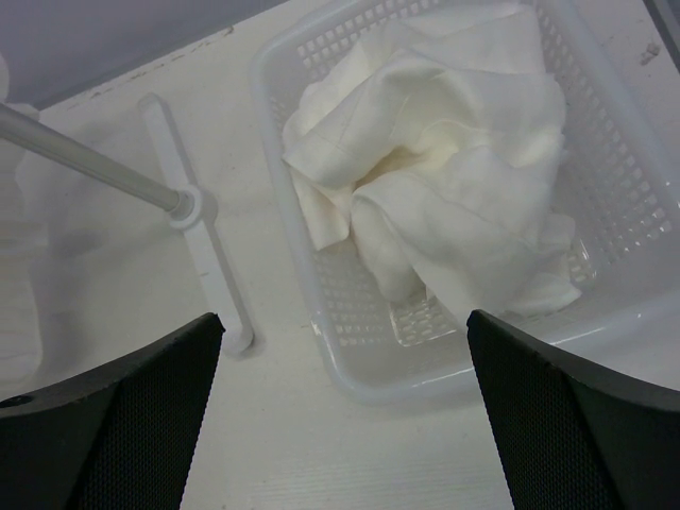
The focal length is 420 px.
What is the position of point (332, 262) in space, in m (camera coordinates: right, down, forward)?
(-0.014, 0.001, 0.350)

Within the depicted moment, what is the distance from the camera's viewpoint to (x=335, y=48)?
0.403 meters

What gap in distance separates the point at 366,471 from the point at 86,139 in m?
0.580

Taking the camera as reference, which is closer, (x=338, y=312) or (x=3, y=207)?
(x=338, y=312)

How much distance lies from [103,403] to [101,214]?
1.835 feet

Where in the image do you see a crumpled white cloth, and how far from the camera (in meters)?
[446, 159], 0.303 meters

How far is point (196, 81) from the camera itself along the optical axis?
0.557m

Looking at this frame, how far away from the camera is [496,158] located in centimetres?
27.6

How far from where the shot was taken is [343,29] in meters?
0.391

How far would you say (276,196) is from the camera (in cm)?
34.9

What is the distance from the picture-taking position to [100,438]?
0.077 meters

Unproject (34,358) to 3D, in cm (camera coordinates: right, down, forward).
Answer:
(-34.0, 10.5, 44.7)

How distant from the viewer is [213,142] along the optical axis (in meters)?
0.522

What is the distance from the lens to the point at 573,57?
1.027ft

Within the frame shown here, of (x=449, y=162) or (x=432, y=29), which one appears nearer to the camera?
(x=449, y=162)

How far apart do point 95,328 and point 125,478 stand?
50.3 cm

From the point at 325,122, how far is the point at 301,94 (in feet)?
0.378

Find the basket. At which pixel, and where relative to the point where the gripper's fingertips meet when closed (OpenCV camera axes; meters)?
(627, 181), offset (0.201, -0.076, 0.147)

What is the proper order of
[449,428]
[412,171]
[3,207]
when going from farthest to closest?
1. [3,207]
2. [449,428]
3. [412,171]
